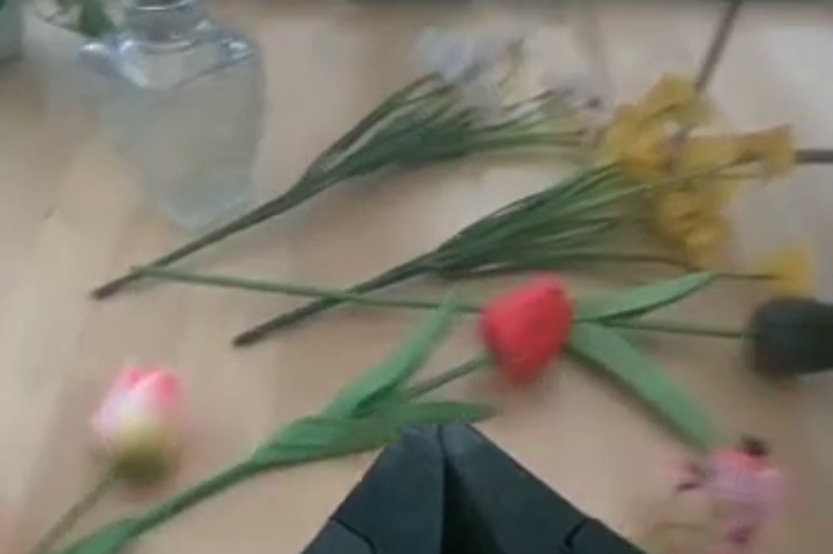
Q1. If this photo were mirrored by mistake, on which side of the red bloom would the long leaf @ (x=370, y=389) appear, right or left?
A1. right

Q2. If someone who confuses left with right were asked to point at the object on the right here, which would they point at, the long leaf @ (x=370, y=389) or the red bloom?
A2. the long leaf

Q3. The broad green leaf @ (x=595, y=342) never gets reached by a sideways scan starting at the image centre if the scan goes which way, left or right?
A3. left

